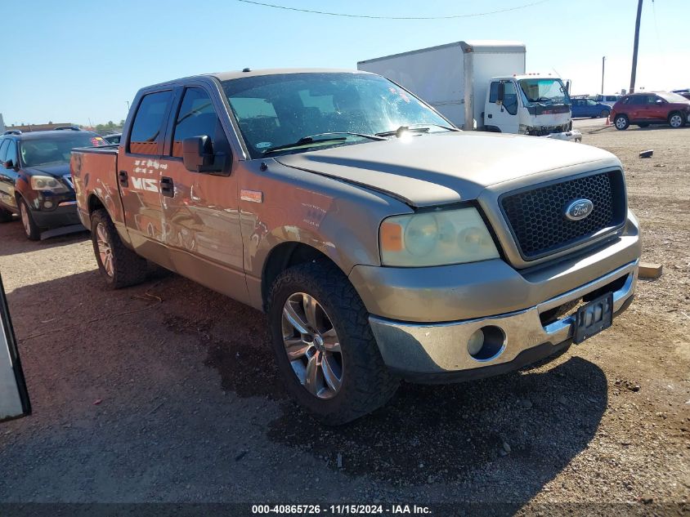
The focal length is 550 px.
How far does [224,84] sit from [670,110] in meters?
26.5

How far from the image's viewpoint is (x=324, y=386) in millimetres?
2955

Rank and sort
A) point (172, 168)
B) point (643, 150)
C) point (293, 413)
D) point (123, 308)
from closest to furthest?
point (293, 413) → point (172, 168) → point (123, 308) → point (643, 150)

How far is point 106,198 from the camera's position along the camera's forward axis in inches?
208

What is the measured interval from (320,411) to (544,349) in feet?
3.88

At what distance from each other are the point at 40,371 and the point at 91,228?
225 cm

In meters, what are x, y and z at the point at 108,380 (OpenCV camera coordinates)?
(-1.65, 0.85, 3.80)

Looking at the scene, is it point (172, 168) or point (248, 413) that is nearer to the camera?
point (248, 413)

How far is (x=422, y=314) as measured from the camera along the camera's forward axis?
7.81 ft

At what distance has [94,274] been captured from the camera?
6.60 metres

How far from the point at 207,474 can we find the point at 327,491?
62cm

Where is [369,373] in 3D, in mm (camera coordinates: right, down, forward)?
(116, 556, 2629)

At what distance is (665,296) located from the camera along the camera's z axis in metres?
4.34

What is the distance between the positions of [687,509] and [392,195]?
1791 millimetres

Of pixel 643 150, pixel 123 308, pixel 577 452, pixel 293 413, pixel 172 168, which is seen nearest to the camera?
pixel 577 452

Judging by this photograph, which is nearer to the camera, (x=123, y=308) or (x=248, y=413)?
(x=248, y=413)

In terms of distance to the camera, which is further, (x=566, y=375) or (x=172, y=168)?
(x=172, y=168)

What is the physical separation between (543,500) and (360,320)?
3.64 ft

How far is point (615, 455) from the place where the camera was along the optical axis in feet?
8.47

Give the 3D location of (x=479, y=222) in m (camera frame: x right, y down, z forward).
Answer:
(0.61, -0.16, 2.46)

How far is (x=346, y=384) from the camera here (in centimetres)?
270

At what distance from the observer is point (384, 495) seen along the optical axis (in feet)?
8.05

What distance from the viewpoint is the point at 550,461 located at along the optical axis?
2.59 meters
